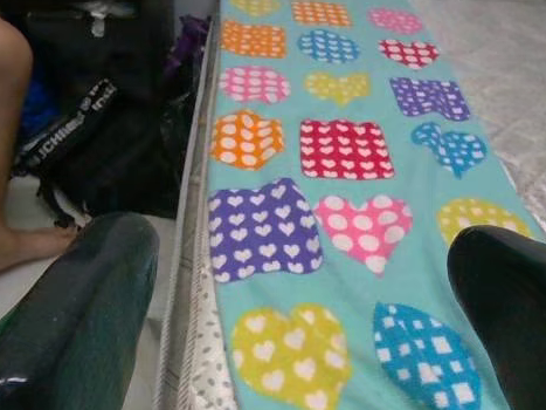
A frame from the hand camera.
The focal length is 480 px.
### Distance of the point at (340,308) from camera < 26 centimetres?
no

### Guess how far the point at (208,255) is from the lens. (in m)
0.542 metres

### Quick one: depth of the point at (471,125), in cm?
81.0 centimetres

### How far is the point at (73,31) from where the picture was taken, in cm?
100.1 centimetres

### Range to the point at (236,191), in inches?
24.0 inches

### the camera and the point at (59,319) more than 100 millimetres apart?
no

